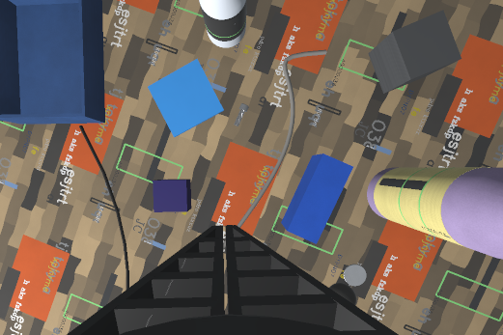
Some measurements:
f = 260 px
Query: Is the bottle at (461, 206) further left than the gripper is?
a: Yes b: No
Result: b: No
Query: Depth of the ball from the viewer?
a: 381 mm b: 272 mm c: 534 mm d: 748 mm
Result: b: 272 mm
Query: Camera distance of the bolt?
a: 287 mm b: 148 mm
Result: a: 287 mm
